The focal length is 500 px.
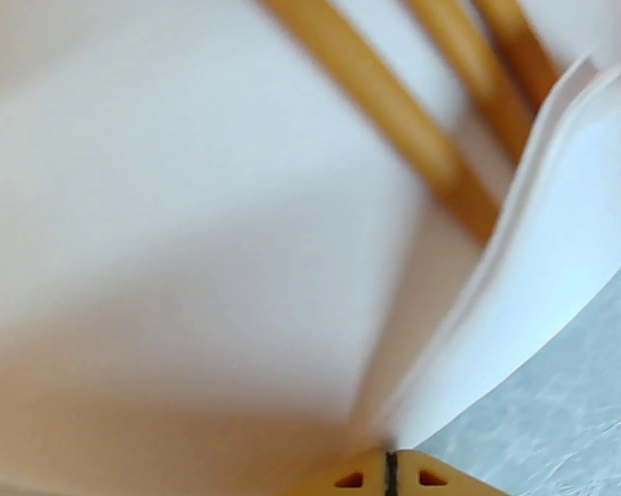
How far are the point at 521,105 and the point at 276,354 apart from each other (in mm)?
65

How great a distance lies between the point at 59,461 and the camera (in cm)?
7.9

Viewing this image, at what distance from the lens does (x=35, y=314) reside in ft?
0.24

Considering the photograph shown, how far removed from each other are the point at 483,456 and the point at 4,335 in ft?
0.34

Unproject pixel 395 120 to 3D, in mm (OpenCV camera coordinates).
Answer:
(14, -21, 80)

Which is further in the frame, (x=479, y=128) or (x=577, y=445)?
(x=577, y=445)

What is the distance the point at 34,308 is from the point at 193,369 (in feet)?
0.10

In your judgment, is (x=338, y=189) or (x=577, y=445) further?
(x=577, y=445)

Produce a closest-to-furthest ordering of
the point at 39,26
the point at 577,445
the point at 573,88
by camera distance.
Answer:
1. the point at 39,26
2. the point at 573,88
3. the point at 577,445

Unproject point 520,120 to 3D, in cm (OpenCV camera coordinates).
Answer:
(4.0, -2.4, 8.7)

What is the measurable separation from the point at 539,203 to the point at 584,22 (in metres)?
0.05

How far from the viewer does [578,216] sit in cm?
9.0

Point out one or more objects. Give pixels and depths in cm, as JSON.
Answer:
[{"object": "grey table", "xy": [603, 395], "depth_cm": 11.0}, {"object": "paper napkin", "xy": [120, 152], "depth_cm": 7.3}]

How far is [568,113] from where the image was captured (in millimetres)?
83

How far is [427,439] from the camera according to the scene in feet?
0.32

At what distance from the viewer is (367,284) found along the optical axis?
0.09 meters

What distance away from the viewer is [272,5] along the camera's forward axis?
7.3 cm

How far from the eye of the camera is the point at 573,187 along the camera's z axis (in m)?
0.09
